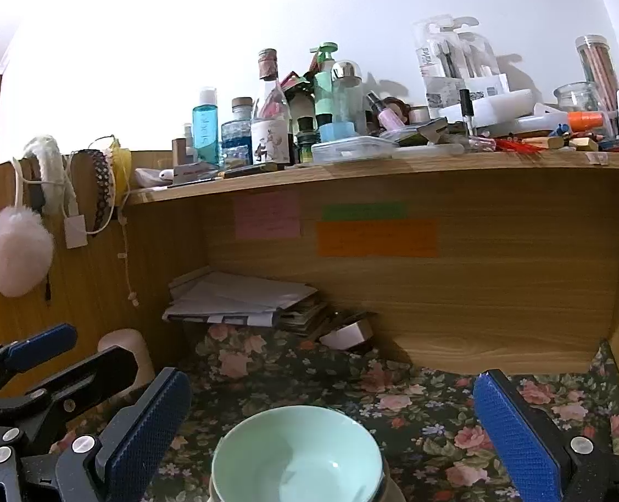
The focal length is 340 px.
Of the spot at x=212, y=287 and the spot at x=565, y=79, the camera is closer to the spot at x=565, y=79.
In this photo, of the spot at x=457, y=18 and the spot at x=425, y=168, the one closer to the camera is the spot at x=425, y=168.
From where the picture was taken, the spot at x=62, y=202 is about 39 centimeters away.
The spot at x=217, y=282 sits 63 centimeters from the camera.
The distance between the lens and the spot at x=572, y=368 is 42 centimeters.
The segment joining the spot at x=457, y=18 and the spot at x=62, y=202 has a length of 62 centimeters.
